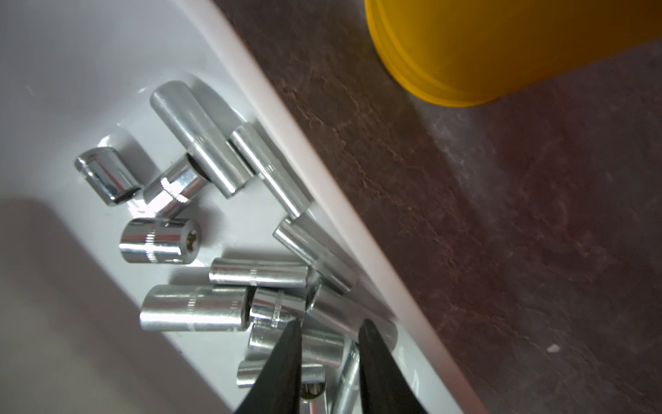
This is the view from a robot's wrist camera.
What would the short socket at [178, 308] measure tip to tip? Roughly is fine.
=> 5 centimetres
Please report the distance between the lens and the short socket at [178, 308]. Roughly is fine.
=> 11 centimetres
